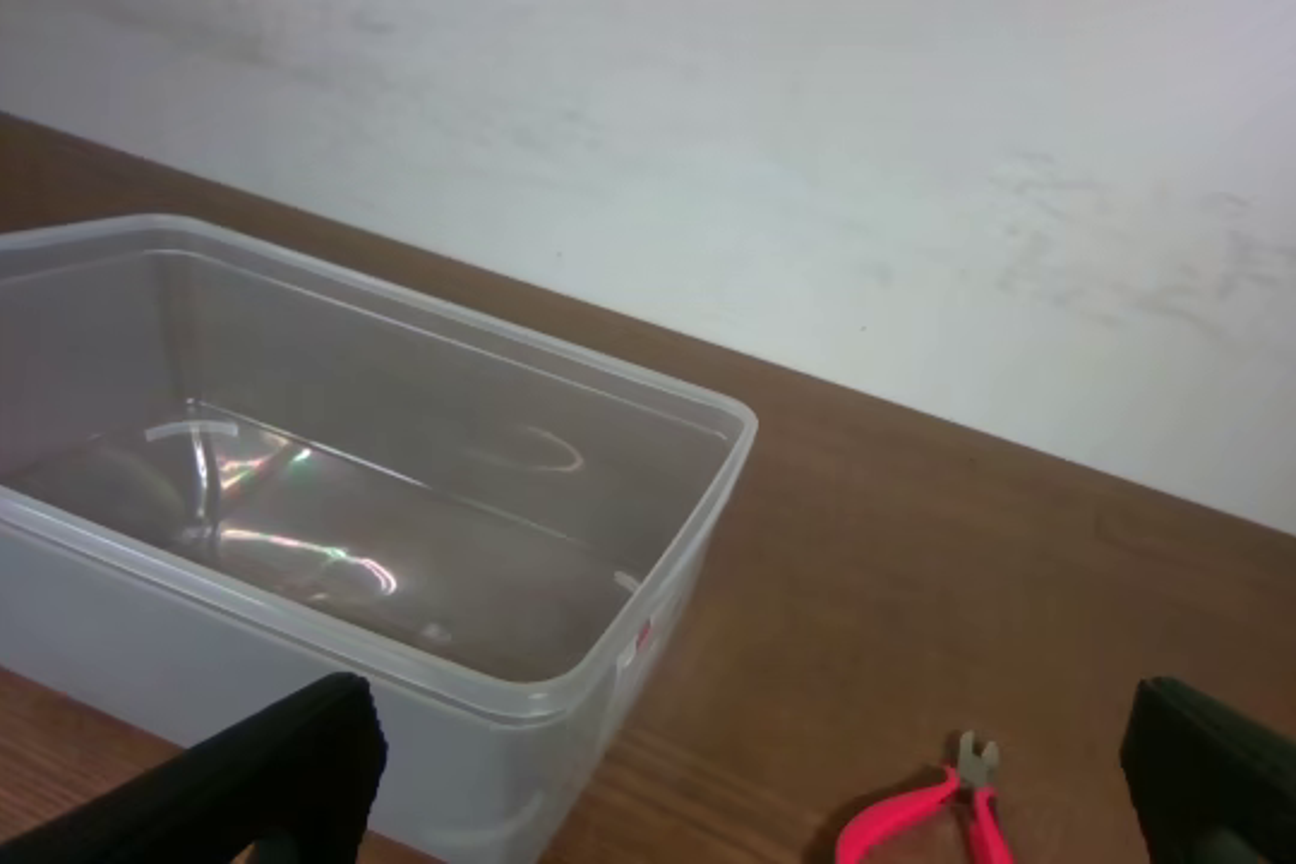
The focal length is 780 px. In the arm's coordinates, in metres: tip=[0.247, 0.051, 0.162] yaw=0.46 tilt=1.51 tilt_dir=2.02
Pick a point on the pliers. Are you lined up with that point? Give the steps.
Pliers: pixel (894, 814)
Where the gripper would land if it went straight down: below the image
Error right in the image ≈ 0.091 m
Error up in the image ≈ 0.118 m
Image right, in the arm's axes = (cos(yaw), sin(yaw)) = (cos(0.46), sin(0.46)) = (0.896, 0.444)
Image up, in the arm's axes = (-sin(yaw), cos(yaw)) = (-0.444, 0.896)
Move = error right * image right + error up * image up = 0.091 * (0.896, 0.444) + 0.118 * (-0.444, 0.896) = (0.029, 0.146) m
Goal = tip + move = (0.247, 0.051) + (0.029, 0.146) = (0.276, 0.197) m
Length of the move = sqrt(0.029^2 + 0.146^2) = 0.149 m
Lined up (within 0.02 m)? 0.149 >= 0.02, so no
